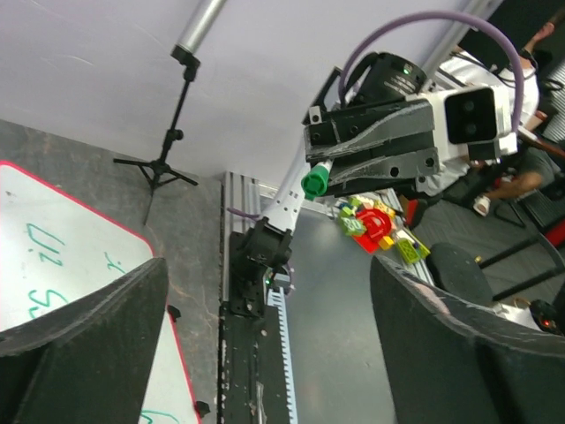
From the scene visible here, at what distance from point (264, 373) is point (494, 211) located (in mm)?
4058

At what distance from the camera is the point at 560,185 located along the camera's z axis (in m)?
3.945

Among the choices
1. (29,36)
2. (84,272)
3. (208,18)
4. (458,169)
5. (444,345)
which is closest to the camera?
(444,345)

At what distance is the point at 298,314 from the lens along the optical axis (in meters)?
0.763

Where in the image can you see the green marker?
(316, 179)

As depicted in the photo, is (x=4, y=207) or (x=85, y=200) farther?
(x=85, y=200)

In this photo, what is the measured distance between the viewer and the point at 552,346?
64 mm

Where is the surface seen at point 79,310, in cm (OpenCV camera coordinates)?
(-4.9, 2.4, 9.0)

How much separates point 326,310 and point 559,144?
3.751 meters

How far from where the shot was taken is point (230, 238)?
2.680 feet

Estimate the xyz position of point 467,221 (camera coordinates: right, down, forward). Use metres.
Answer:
(1.695, 0.086, 3.539)

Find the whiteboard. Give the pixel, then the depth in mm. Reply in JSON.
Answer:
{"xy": [68, 238], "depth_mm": 477}

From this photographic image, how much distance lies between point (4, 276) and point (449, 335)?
415mm

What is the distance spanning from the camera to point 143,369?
0.371ft

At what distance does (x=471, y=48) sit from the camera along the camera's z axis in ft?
3.096

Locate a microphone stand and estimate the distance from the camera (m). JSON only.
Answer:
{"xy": [165, 150], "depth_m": 0.753}

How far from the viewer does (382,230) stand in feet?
3.410

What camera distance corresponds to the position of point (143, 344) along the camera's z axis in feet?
0.371

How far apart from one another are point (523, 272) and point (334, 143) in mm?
3314

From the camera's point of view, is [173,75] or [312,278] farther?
[312,278]
